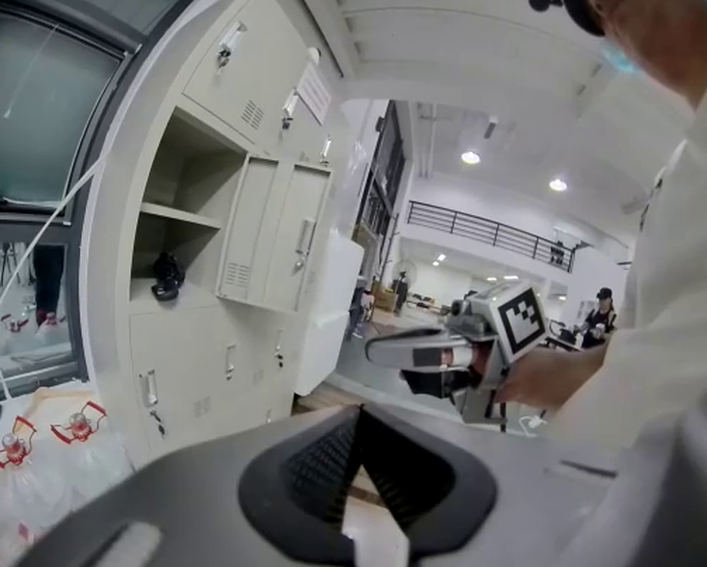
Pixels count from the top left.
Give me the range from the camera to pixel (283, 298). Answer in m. Roughly 0.567 metres from the viewpoint.
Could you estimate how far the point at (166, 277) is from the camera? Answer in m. 0.454 metres from the camera.
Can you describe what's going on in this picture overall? A wide-angle view past black gripper jaws shows pale metal lockers, with one door open and a dark object on a shelf inside. On the right, a person in a light top holds a device with a black-and-white square marker on it. Behind them is a bright, white-walled room with a railed upper level and another person in a dark cap.
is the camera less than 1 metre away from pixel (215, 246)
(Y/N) Y
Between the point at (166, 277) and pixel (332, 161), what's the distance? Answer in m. I'd say 0.845 metres.
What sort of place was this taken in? It was taken indoors, in a large white-walled space with ceiling lights and a railed upper level.
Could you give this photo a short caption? Gripper's view beside an open locker
